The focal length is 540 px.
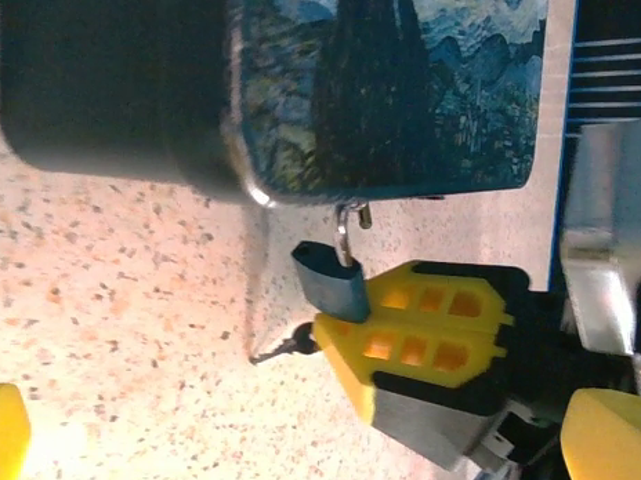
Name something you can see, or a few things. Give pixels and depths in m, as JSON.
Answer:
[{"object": "unheld key", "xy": [283, 349], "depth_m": 0.218}]

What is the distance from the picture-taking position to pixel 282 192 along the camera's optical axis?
0.083 meters

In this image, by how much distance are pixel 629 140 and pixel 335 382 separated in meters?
0.176

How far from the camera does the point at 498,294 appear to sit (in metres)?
0.174

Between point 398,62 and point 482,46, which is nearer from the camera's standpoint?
point 398,62

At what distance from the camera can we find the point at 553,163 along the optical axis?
598 mm

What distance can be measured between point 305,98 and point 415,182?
0.041m

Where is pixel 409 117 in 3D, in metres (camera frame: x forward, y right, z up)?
(0.115, 0.019, 0.026)

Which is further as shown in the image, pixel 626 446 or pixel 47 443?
pixel 47 443

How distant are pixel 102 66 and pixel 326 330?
120mm

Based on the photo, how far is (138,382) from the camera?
0.158 metres

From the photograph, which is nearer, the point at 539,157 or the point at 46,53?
the point at 46,53

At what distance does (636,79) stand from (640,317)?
65.2 centimetres

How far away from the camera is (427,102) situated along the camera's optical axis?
120 millimetres

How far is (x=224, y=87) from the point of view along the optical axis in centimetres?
7.4

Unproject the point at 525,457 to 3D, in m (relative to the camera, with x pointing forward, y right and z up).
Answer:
(0.157, 0.058, -0.061)

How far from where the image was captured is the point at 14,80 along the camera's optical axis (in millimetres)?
110

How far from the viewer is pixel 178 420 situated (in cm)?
17.4
